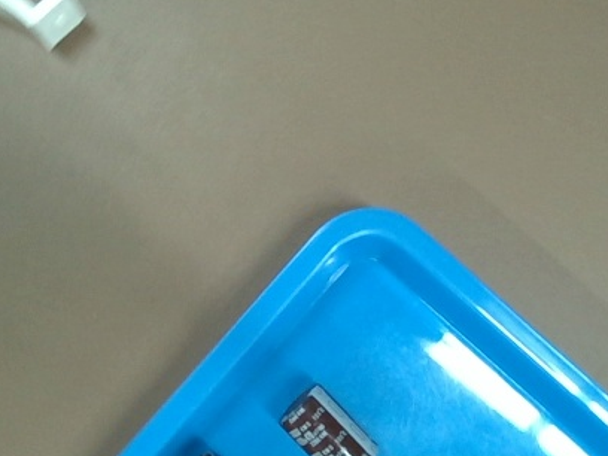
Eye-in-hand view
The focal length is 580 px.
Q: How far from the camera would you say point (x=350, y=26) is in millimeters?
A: About 328 millimetres
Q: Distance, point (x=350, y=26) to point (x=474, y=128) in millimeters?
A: About 88 millimetres
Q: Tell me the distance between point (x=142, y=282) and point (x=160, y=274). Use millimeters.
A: About 11 millimetres
